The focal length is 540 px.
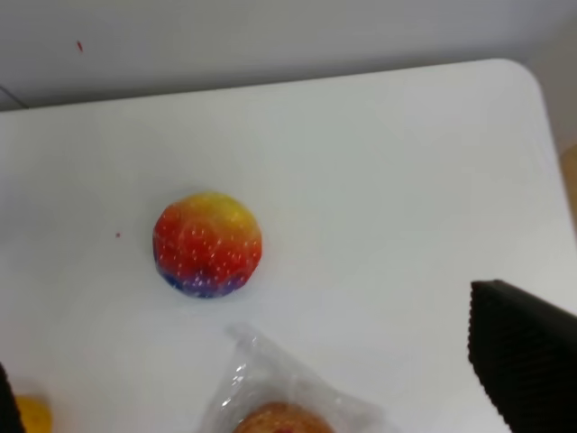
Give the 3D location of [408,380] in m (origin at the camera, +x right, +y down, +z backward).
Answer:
(0.077, 0.100, -0.341)

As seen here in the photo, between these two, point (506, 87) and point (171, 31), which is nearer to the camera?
point (171, 31)

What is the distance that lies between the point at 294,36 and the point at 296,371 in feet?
0.70

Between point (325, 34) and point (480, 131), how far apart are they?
125 millimetres

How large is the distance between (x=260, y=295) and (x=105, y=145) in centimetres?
15.2

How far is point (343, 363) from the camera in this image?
345 millimetres

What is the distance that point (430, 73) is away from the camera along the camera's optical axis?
0.39 metres

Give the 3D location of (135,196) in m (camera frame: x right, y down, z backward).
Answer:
(-0.103, -0.016, -0.375)

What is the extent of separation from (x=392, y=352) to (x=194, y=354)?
0.415 feet

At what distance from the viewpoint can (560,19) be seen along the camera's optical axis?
1.176ft

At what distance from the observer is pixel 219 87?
40.7 centimetres

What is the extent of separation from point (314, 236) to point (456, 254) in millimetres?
94

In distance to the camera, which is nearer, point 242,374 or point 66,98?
point 242,374

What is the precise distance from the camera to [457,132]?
1.232 feet

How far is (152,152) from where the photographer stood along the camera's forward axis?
0.38 m

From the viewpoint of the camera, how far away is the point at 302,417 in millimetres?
325

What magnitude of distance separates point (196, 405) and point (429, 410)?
0.476ft

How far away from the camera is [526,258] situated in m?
0.35

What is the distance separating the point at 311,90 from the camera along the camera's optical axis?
15.26 inches

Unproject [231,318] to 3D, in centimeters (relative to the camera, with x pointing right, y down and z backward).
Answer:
(-3.6, 6.5, -35.4)
